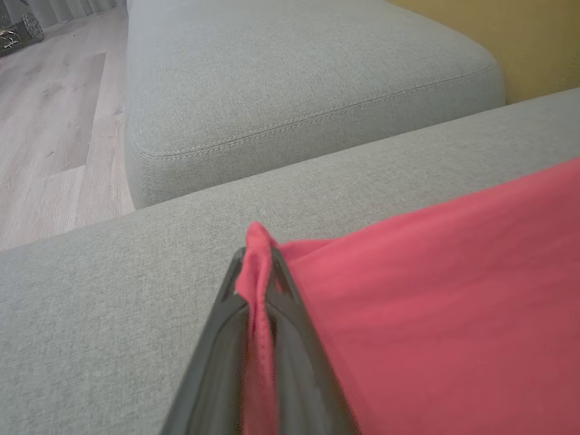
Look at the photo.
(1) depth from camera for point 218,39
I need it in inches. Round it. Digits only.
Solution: 19
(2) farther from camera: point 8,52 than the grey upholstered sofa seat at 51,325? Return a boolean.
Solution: true
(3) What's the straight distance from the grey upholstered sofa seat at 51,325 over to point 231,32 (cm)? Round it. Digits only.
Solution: 51
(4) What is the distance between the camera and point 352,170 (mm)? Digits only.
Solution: 240
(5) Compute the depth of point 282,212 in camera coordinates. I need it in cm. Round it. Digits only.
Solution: 21
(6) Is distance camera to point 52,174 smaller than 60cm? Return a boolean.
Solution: false
